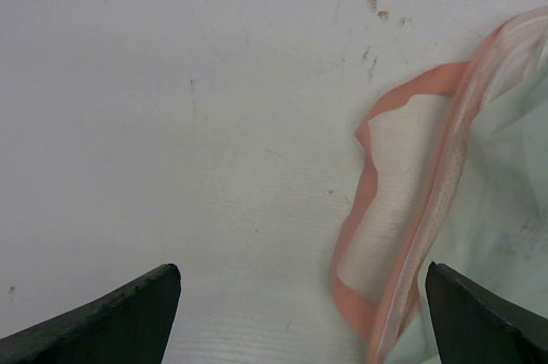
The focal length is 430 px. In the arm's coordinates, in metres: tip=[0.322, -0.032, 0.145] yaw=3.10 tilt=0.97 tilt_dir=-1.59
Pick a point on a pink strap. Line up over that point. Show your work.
Pink strap: at (440, 81)
Where the gripper would land: (324, 265)
Gap right in the image ≈ 0.079 m
Gap up in the image ≈ 0.124 m
Image right, in the arm's axes = (cos(yaw), sin(yaw)) = (cos(3.10), sin(3.10)) = (-0.999, 0.042)
Image up, in the arm's axes = (-sin(yaw), cos(yaw)) = (-0.042, -0.999)
Move = gap right × image right + gap up × image up = 0.079 × (-0.999, 0.042) + 0.124 × (-0.042, -0.999) = (-0.084, -0.121) m
New position = tip + move = (0.322, -0.032) + (-0.084, -0.121) = (0.238, -0.153) m
Length of the move = √((-0.084)² + (-0.121)²) = 0.147 m
Lined up to begin with (within 0.02 m)? 0.147 ≥ 0.02, so no
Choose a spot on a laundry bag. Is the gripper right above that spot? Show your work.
Laundry bag: at (517, 171)
Where the gripper would land: (324, 265)
Gap right in the image ≈ 0.114 m
Gap up in the image ≈ 0.055 m
Image right, in the arm's axes = (cos(yaw), sin(yaw)) = (cos(3.10), sin(3.10)) = (-0.999, 0.042)
Image up, in the arm's axes = (-sin(yaw), cos(yaw)) = (-0.042, -0.999)
Move = gap right × image right + gap up × image up = 0.114 × (-0.999, 0.042) + 0.055 × (-0.042, -0.999) = (-0.116, -0.050) m
New position = tip + move = (0.322, -0.032) + (-0.116, -0.050) = (0.206, -0.082) m
Length of the move = √((-0.116)² + (-0.050)²) = 0.126 m
Lined up (within 0.02 m)? 0.126 ≥ 0.02, so no
